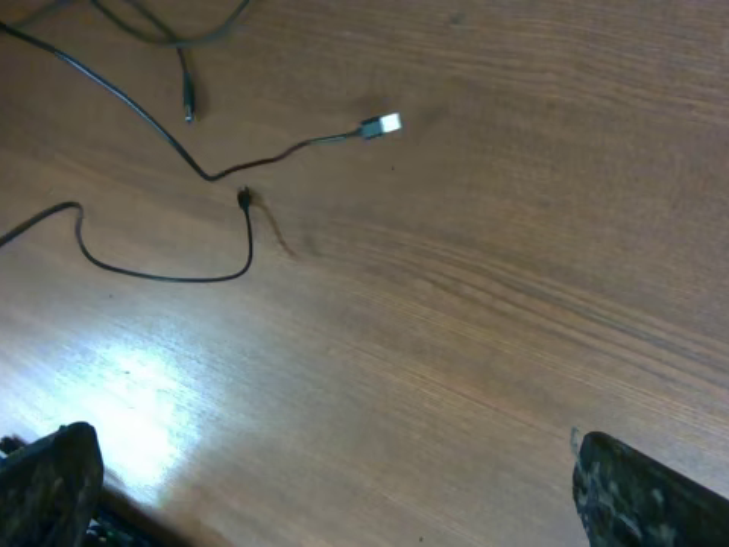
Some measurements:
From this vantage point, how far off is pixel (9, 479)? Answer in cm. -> 6.9 centimeters
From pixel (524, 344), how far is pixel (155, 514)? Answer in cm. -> 39.1 centimeters
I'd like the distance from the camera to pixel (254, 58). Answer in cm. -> 45.5 centimeters
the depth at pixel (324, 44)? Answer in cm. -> 43.2 centimeters
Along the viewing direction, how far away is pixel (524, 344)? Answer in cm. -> 37.2 centimeters
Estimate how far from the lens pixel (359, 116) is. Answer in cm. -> 41.9 centimeters
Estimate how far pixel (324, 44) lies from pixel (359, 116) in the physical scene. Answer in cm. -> 7.6 centimeters
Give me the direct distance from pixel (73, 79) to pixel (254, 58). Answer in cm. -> 23.4 centimeters
